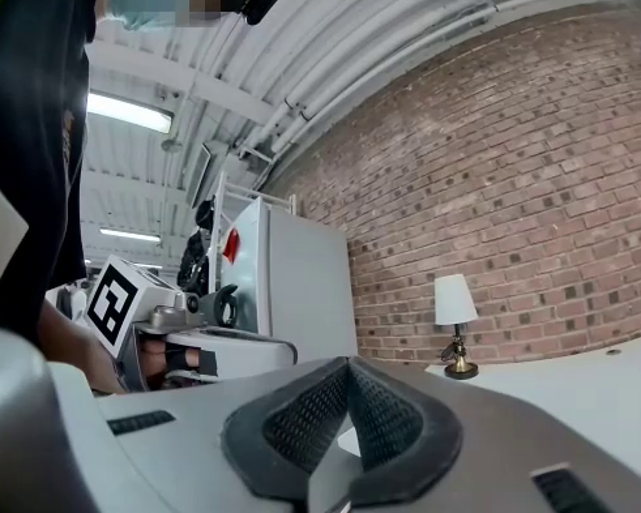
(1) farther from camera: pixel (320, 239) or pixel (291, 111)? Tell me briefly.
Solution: Comparing how far pixel (320, 239) and pixel (291, 111) are from the camera, the farther is pixel (291, 111).
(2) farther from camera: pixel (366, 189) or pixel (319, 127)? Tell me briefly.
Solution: Comparing how far pixel (366, 189) and pixel (319, 127) are from the camera, the farther is pixel (319, 127).
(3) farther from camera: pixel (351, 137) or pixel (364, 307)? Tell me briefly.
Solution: Comparing how far pixel (351, 137) and pixel (364, 307) are from the camera, the farther is pixel (351, 137).
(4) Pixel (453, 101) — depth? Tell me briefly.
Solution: Pixel (453, 101) sits 78.0 centimeters from the camera.
